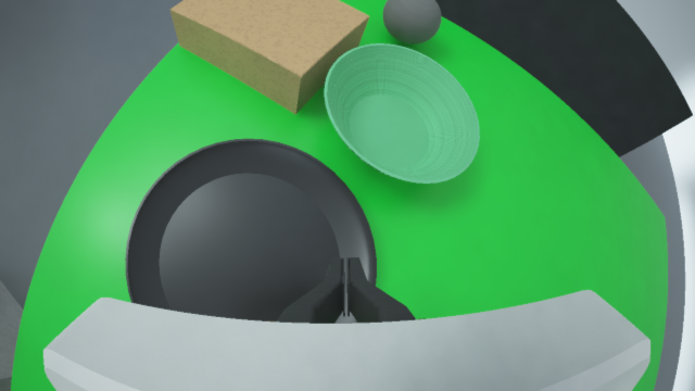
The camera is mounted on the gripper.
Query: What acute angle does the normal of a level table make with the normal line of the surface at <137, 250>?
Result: 28°
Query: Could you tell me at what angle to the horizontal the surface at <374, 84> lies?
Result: 54°
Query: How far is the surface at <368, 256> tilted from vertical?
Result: 57°
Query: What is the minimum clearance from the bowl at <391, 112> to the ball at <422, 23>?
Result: 4.3 centimetres
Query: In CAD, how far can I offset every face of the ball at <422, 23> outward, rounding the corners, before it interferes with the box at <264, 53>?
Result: 4.0 centimetres
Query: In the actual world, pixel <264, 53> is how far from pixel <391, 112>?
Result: 12.7 centimetres
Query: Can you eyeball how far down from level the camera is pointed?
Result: 67°
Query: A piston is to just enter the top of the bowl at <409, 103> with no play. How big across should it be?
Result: 13.1 centimetres
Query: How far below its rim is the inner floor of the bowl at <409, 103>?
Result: 4.1 centimetres
